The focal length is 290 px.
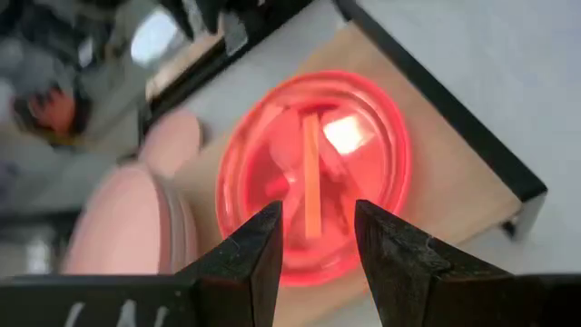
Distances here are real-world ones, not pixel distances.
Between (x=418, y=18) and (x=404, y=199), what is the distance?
313mm

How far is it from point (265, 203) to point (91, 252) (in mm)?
206

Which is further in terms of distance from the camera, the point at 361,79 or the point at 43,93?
the point at 43,93

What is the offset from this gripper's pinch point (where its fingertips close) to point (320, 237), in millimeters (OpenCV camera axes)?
(9, 28, 86)

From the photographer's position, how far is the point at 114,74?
3.112 metres

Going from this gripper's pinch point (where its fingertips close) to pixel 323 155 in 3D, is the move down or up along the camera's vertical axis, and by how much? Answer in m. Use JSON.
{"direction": "up", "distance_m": 0.027}

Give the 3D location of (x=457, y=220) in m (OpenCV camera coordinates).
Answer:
(0.088, 0.029, 0.157)

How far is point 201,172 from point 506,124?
0.305 metres

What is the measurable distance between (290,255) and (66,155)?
387.1 centimetres

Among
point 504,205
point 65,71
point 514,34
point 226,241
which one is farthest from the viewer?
point 65,71

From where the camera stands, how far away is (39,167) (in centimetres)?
350.9

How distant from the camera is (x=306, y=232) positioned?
0.666 ft

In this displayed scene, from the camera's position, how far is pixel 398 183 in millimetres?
169

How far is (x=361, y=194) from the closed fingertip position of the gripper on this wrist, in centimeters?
8.7

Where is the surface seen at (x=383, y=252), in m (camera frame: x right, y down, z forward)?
(0.024, 0.023, 0.078)

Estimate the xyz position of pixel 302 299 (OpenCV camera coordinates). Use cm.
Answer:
(0.7, 8.7, 19.2)

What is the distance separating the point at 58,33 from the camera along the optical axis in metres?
3.430

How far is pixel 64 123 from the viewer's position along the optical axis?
129.83 inches

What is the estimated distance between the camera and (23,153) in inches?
155.31

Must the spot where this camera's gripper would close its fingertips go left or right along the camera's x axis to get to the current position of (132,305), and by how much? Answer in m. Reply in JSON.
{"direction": "left", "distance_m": 0.029}

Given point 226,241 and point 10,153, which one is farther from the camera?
point 10,153

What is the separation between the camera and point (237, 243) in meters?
0.072

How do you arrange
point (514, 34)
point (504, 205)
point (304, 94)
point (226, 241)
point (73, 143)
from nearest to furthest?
point (226, 241)
point (504, 205)
point (304, 94)
point (514, 34)
point (73, 143)

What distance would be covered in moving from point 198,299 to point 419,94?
194mm

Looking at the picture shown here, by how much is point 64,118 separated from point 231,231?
4.044 m

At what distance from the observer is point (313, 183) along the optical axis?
0.213 m

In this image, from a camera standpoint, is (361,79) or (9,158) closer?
(361,79)
